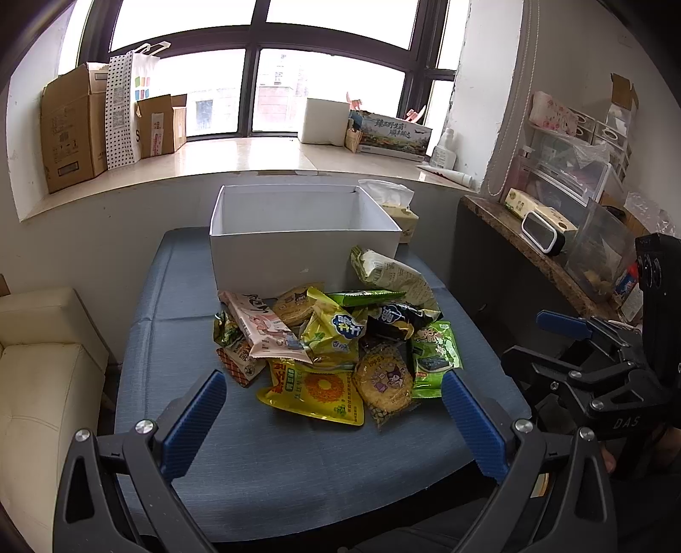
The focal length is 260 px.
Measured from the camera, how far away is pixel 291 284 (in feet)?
1.325

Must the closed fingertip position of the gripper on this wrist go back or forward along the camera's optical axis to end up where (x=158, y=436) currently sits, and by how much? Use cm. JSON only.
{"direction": "back", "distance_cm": 7.0}

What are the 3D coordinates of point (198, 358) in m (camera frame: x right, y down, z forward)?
(-0.181, 0.084, 0.304)

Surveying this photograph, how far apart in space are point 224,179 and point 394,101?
0.955 meters

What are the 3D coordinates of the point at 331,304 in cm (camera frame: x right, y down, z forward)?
(-0.5, 1.1, 30.8)

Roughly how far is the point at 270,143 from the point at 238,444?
0.877 meters

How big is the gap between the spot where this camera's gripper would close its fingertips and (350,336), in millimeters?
159

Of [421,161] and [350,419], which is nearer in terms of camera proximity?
[350,419]

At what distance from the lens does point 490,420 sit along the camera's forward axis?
0.235 ft

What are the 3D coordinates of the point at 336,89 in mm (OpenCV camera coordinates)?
(1, -885, 874)

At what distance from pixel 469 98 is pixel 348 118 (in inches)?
18.18

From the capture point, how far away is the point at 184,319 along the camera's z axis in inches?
13.60

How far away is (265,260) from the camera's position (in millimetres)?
359

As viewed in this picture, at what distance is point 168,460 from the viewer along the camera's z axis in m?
0.057

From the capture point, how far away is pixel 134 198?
44.1 centimetres

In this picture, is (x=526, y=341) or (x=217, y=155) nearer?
(x=217, y=155)

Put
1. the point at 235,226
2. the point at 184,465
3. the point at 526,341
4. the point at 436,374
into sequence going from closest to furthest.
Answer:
the point at 184,465
the point at 436,374
the point at 235,226
the point at 526,341

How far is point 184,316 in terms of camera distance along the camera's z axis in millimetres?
349

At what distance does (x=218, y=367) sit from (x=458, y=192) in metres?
0.791

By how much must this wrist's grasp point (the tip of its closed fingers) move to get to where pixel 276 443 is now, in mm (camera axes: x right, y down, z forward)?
(-64, 126, 115)

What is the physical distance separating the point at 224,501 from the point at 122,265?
25.36 inches

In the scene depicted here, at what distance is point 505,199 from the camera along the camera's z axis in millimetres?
710

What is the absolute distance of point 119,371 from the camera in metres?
0.742

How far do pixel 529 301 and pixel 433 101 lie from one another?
1.065 m

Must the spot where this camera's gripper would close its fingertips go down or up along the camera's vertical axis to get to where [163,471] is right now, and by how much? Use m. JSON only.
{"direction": "down", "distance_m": 0.019}

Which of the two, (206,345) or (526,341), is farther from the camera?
(526,341)

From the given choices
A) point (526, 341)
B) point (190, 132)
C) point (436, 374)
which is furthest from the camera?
point (526, 341)
